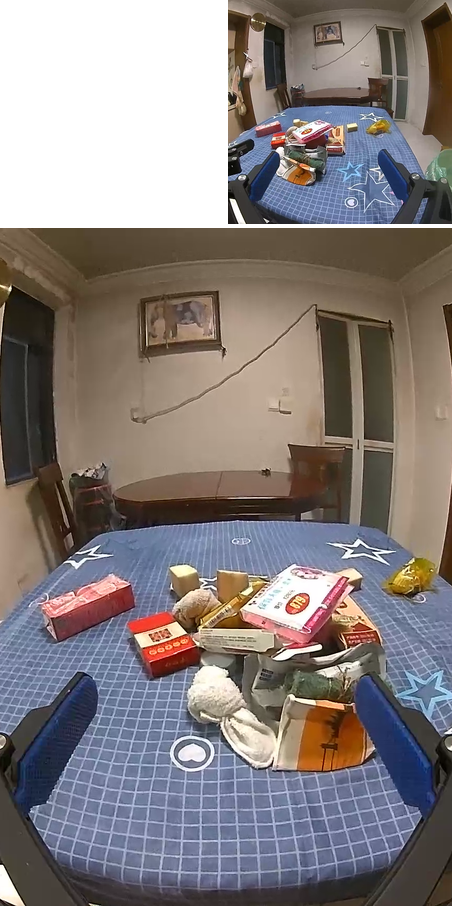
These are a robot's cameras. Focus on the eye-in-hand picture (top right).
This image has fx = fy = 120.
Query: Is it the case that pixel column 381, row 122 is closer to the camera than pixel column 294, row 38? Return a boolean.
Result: True
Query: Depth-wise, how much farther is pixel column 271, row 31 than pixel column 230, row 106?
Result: 534 millimeters behind.
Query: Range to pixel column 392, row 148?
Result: Its depth is about 364 millimeters.
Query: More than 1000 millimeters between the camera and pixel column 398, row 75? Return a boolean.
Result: True
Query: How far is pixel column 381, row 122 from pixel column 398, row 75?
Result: It comes to 2208 millimeters.
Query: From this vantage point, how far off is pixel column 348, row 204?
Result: I'd say 183 millimeters.
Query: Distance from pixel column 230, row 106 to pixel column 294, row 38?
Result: roughly 2036 millimeters
